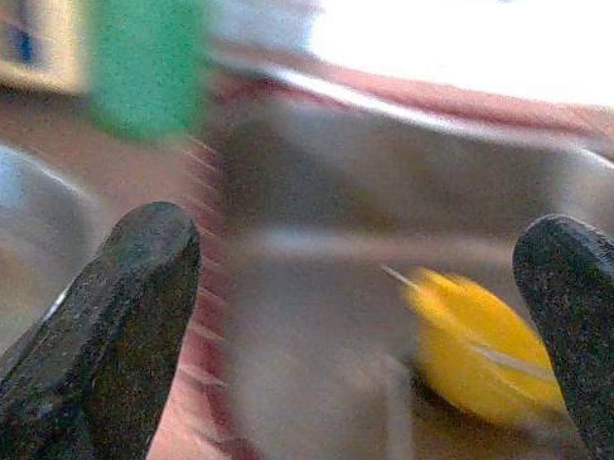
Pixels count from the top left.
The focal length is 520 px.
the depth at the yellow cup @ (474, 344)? About 34.9 cm
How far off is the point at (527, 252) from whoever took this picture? About 9.6 cm
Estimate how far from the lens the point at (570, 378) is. About 8.2 cm
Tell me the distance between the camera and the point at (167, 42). About 24.7 cm
